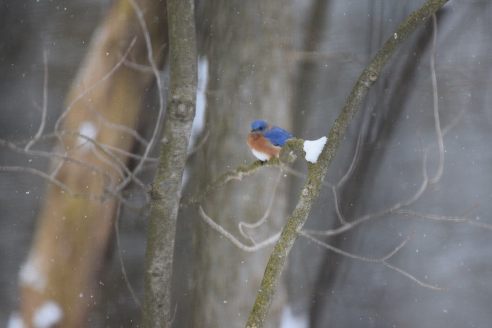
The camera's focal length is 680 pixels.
Does the spot at pixel <468, 88> sit beyond the 3m mark from the camera? Reply YES or NO.
NO

Depth of the eastern bluebird at <266, 140> from the viewer, in m? Just the number.
1.46

How much distance separates the camera from the bare twig at <235, 239>, in m? Just the number.
1.57

how far is the bare twig at <235, 239> from the eastern bluebird at <266, 140> in real life
Give it in m. Just the number.
0.26

For this image, determine the depth of the spot at pixel <0, 259>. Give it in m. Just the number.
1.65

